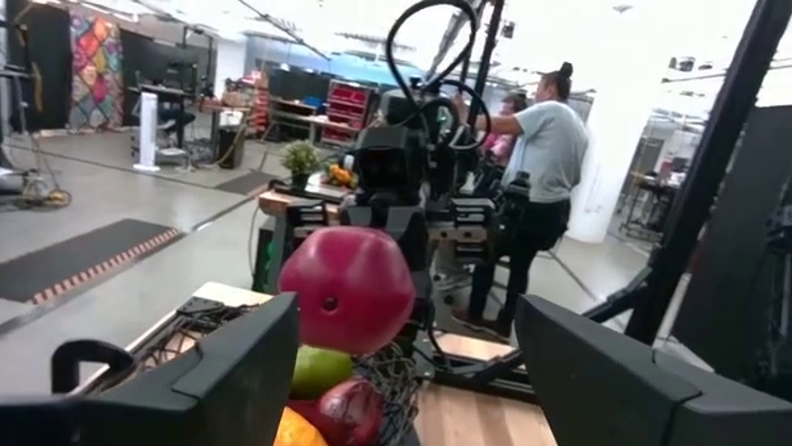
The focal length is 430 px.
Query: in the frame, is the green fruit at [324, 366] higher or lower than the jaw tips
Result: lower
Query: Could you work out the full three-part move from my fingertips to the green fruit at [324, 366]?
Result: left: 0.078m; down: 0.272m; forward: 0.347m
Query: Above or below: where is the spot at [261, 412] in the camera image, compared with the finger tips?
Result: below
